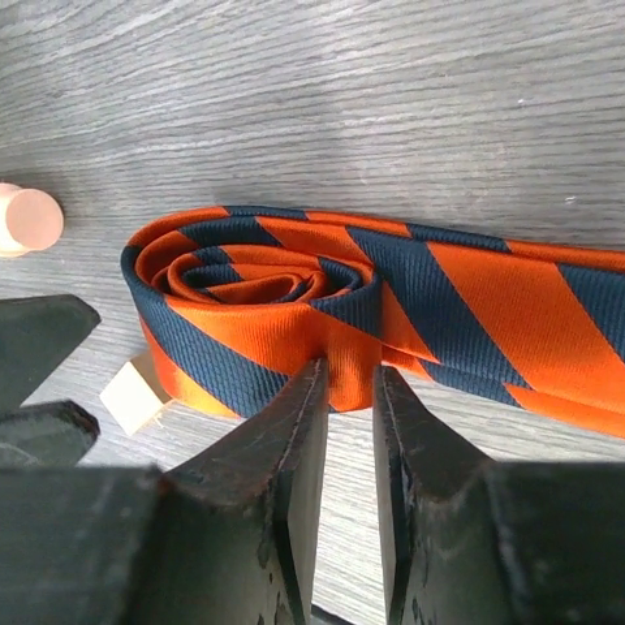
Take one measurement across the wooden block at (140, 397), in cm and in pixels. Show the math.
Physical span ≈ 2.6 cm
Edge pixels: (119, 370), (156, 416)
Span in the image = sqrt((156 - 119)^2 + (416 - 370)^2) = 59 px
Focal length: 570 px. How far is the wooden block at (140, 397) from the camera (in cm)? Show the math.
Depth = focal length * physical span / span in the image = 570 * 2.6 / 59 = 25.1 cm
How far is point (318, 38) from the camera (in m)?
0.138
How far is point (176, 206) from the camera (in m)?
0.197
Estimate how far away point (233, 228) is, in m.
0.165
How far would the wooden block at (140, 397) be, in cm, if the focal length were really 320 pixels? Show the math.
Depth = focal length * physical span / span in the image = 320 * 2.6 / 59 = 14.1 cm
